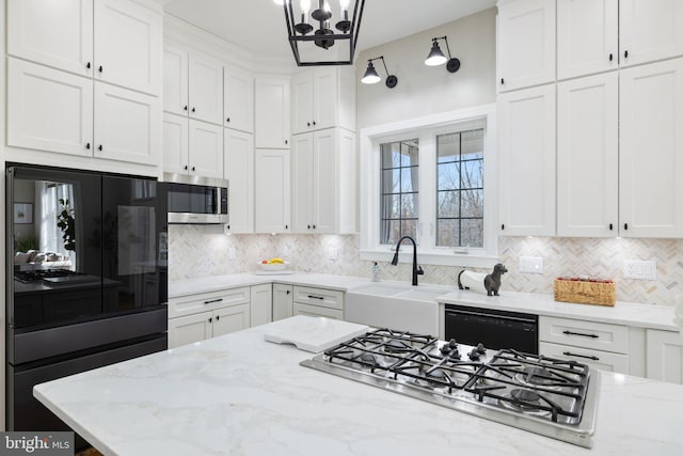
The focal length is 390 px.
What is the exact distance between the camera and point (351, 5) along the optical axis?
119 inches

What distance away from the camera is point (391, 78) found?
12.1 ft

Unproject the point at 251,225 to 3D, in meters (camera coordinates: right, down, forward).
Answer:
(-0.90, -0.02, 3.94)

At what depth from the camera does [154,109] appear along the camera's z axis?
9.34 feet

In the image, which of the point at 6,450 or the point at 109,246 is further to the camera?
the point at 109,246

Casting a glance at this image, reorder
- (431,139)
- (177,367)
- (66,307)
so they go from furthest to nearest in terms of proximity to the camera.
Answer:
(431,139), (66,307), (177,367)

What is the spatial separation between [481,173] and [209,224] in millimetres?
2462

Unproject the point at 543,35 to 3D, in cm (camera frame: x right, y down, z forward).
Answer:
(136, -129, 263)

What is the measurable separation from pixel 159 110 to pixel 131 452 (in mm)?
2600

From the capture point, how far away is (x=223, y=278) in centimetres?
386

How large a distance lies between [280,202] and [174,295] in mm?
1473

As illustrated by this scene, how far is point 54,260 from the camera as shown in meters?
2.19

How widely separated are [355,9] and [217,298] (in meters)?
2.64

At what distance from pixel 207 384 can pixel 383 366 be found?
0.55 meters

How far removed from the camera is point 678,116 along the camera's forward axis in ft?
7.32

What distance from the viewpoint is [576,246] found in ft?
9.15

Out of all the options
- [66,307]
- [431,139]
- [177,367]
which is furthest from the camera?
[431,139]

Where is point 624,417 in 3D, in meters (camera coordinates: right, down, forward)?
(0.70, 0.47, 0.97)

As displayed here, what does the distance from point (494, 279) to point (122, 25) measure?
312 cm

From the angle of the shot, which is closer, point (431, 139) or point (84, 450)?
point (84, 450)

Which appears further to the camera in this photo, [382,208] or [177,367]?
[382,208]

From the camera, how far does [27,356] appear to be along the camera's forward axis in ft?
6.98

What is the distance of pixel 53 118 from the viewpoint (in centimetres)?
233
